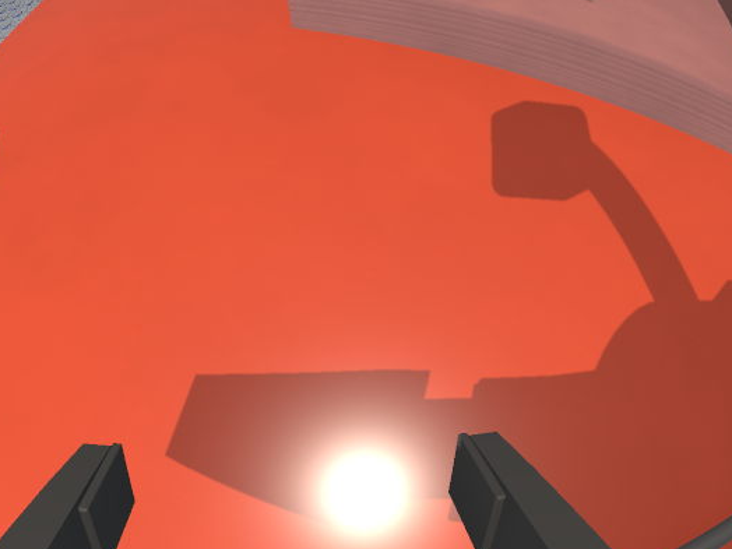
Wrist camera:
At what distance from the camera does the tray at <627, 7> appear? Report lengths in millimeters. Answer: 234 millimeters.
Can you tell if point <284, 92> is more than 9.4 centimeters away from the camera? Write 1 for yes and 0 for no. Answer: 1
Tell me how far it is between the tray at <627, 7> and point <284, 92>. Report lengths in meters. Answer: 0.225 meters.
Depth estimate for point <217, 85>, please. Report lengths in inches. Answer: 7.6 inches.
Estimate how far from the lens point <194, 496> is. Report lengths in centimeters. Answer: 10.8 centimeters.
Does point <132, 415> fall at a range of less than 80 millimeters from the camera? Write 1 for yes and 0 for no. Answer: 0
